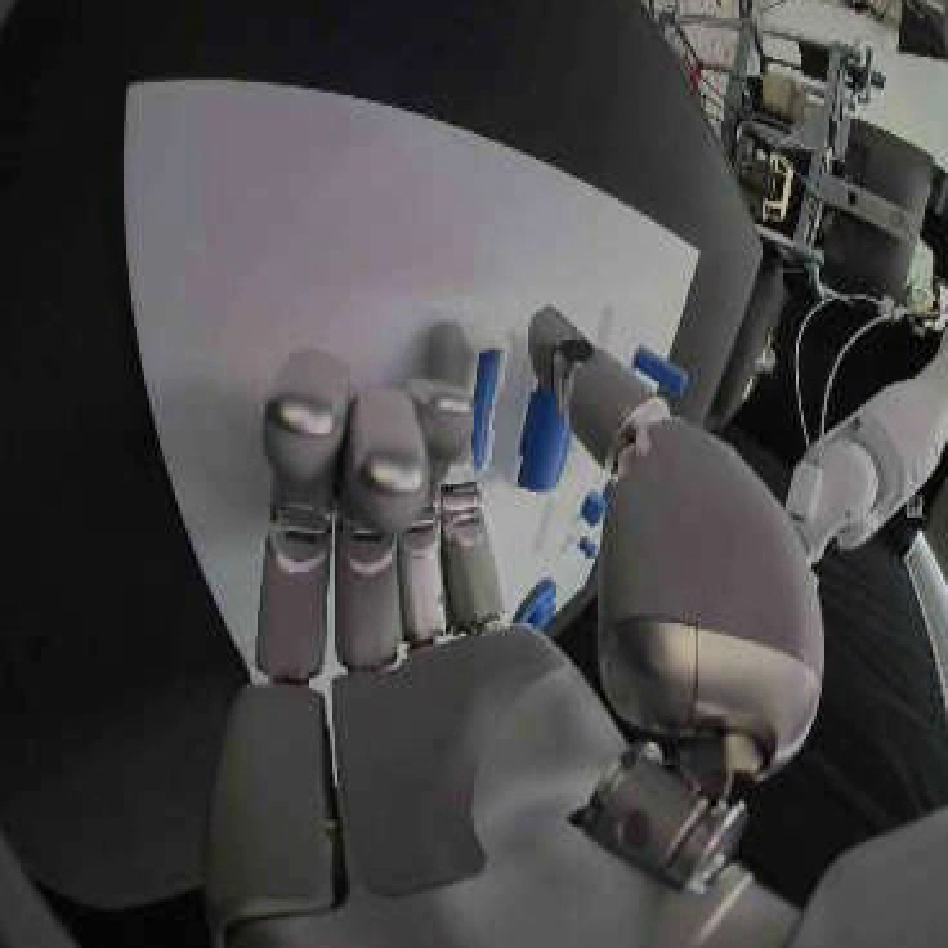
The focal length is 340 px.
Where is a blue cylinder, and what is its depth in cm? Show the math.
Pixel: (547, 436)
Endpoints: (521, 436), (569, 445)
Size in the image = sqrt((569 - 521)^2 + (445 - 436)^2) = 49 px
True size ≈ 2.5 cm
Distance from the camera = focal length * true size / size in the image = 340 * 2.5 / 49 = 17.3 cm
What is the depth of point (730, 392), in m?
1.34
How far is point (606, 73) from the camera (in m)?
0.13
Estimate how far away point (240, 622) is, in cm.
11.5
